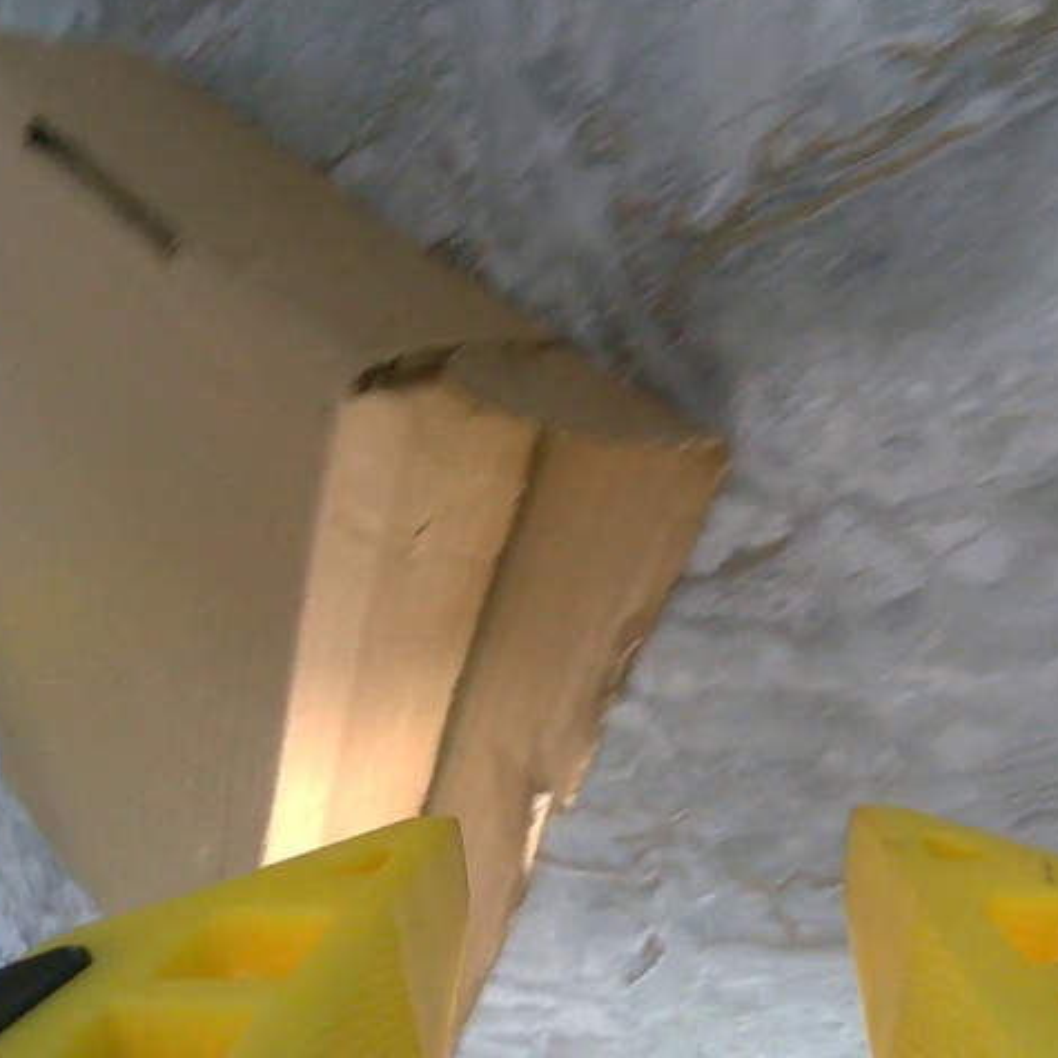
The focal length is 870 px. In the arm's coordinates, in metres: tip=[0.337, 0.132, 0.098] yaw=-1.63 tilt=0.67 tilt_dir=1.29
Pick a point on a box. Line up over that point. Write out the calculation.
Box: pixel (132, 502)
Where the gripper would land: (930, 608)
Error right in the image ≈ -0.163 m
Error up in the image ≈ 0.009 m
Image right, in the arm's axes = (cos(yaw), sin(yaw)) = (cos(-1.63), sin(-1.63)) = (-0.059, -0.998)
Image up, in the arm's axes = (-sin(yaw), cos(yaw)) = (0.998, -0.059)
Move = error right × image right + error up × image up = -0.163 × (-0.059, -0.998) + 0.009 × (0.998, -0.059) = (0.019, 0.162) m
Goal = tip + move = (0.337, 0.132) + (0.019, 0.162) = (0.356, 0.294) m
Distance to move = √(0.019² + 0.162²) = 0.163 m
Lined up before the move (within 0.02 m)? 0.163 ≥ 0.02, so no
